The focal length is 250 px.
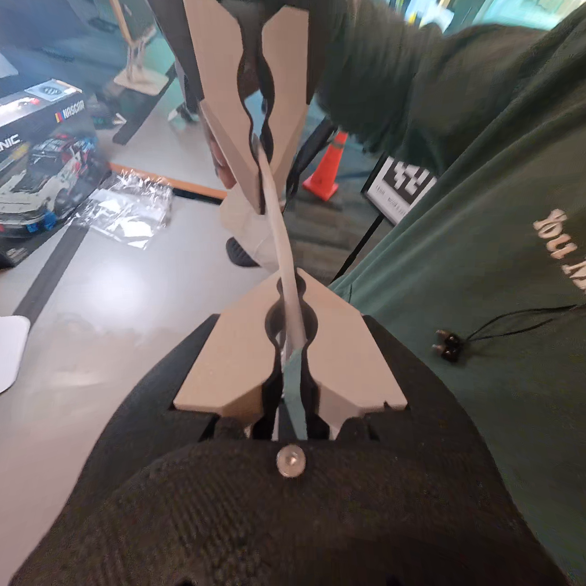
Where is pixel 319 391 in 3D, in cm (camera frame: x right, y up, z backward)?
(0.7, -2.8, -6.9)

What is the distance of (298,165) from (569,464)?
1.31 metres

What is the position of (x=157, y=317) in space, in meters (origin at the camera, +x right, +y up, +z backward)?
(-0.347, -0.064, -0.631)

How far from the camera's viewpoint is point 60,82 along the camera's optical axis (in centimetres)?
59.8

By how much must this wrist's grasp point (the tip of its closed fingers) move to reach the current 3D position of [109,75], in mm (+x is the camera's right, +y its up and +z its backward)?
(-1212, 1424, -1473)

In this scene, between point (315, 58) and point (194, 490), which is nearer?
point (194, 490)

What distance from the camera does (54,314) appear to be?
566 millimetres

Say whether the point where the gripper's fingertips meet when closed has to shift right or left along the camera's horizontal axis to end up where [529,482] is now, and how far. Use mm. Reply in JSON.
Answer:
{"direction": "right", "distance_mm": 155}

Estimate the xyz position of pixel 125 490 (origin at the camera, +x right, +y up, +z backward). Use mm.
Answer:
(-32, -37, -46)

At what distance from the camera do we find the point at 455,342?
0.21 meters

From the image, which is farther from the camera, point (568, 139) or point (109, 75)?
point (109, 75)

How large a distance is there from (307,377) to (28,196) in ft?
2.71

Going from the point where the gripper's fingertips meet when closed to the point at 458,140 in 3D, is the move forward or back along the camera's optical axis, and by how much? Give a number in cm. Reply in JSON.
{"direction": "forward", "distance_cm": 13.8}

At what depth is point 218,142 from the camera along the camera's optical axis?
0.454 ft

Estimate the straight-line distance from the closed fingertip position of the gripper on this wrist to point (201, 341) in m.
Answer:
0.08

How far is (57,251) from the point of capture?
2.109 ft

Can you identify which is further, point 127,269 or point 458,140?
point 127,269

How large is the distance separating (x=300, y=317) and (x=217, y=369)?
0.05 metres

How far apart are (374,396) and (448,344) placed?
184mm

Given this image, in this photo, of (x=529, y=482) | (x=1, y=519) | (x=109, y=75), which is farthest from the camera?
(x=109, y=75)

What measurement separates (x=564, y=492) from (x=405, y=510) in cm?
19.5

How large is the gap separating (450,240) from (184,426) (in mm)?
275

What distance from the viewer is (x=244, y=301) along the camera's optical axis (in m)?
0.10

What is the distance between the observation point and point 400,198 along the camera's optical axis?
879mm

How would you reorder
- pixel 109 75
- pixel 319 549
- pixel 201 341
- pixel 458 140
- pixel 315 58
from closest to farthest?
pixel 319 549 < pixel 201 341 < pixel 315 58 < pixel 458 140 < pixel 109 75

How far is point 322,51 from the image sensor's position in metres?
0.14

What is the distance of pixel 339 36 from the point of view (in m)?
0.24
